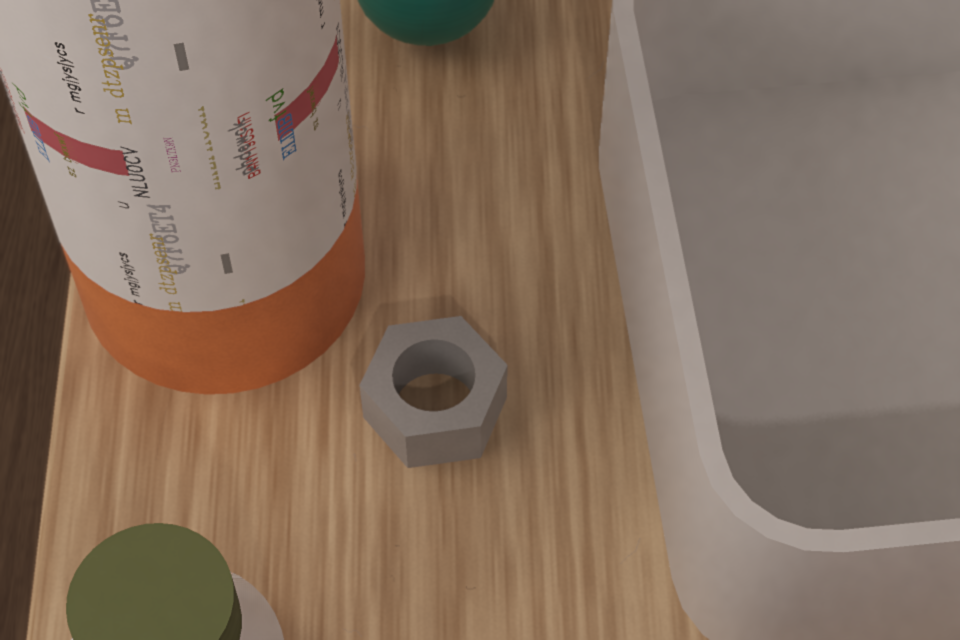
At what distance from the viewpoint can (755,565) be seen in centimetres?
37.8

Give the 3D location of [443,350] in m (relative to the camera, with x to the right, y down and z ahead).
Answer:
(-0.009, 0.008, 0.451)

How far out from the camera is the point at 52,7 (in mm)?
336

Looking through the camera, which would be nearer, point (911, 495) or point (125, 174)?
point (125, 174)

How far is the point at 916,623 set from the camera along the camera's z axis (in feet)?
1.322

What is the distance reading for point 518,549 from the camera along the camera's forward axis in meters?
0.435

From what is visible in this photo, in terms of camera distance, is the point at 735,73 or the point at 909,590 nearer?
the point at 909,590

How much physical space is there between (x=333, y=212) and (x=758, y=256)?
121 millimetres

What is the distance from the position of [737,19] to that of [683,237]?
0.199ft

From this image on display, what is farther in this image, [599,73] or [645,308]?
[599,73]

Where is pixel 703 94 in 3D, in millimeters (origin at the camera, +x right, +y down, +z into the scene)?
(63, -64, 506)

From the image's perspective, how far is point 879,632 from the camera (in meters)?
0.405

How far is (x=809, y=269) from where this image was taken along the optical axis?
18.68 inches

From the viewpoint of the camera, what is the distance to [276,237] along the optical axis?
0.410 m

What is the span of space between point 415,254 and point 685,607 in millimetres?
122

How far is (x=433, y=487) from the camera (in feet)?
1.456

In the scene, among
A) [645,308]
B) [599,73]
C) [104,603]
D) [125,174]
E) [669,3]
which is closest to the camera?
[104,603]

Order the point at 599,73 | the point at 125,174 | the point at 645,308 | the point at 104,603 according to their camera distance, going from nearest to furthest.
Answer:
the point at 104,603, the point at 125,174, the point at 645,308, the point at 599,73

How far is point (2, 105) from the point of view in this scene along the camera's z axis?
138.9cm

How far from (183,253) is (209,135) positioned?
0.042 metres

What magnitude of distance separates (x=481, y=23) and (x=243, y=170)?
15.9 centimetres

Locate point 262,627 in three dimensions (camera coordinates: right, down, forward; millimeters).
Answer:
(-42, 59, 341)

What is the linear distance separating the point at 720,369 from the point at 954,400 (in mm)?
60
